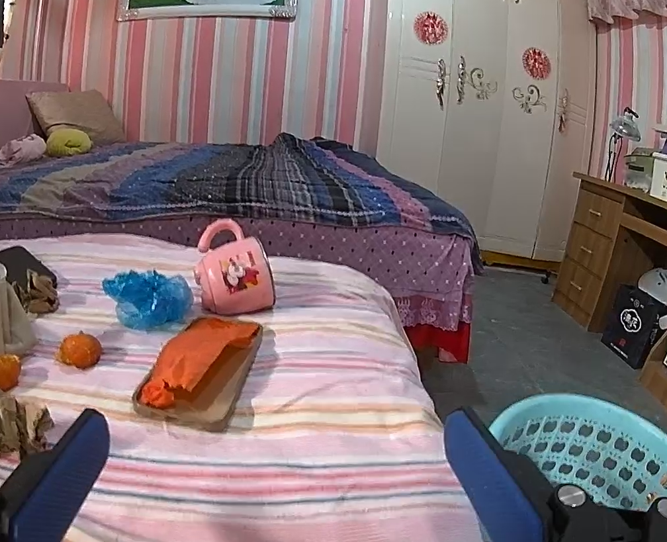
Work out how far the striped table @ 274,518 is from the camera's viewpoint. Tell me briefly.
About 19.8 cm.
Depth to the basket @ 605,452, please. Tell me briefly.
Maybe 31.8 cm.
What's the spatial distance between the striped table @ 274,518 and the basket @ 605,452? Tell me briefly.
Somewhere around 34.0 cm.
